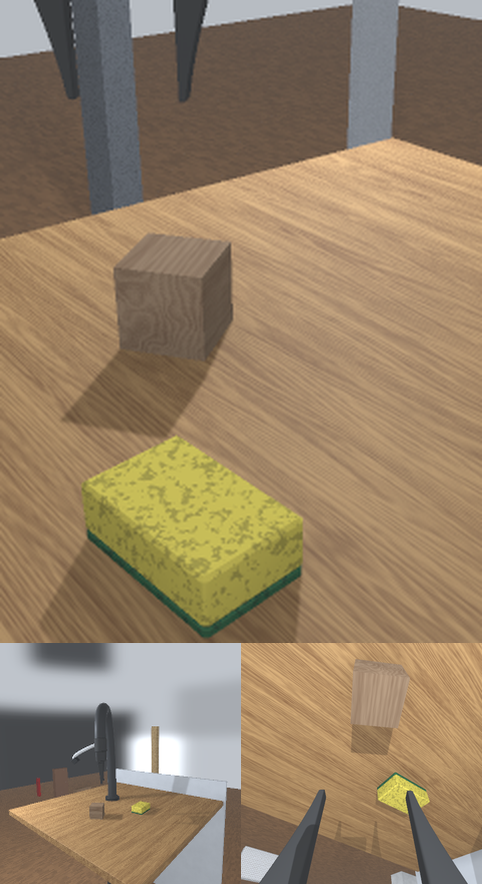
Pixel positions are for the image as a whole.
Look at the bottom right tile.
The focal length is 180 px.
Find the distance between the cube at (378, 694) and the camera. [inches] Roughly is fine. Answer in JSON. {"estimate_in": 8}
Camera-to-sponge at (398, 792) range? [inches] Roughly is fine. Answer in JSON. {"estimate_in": 14}
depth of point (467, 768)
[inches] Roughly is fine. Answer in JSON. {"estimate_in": 14}
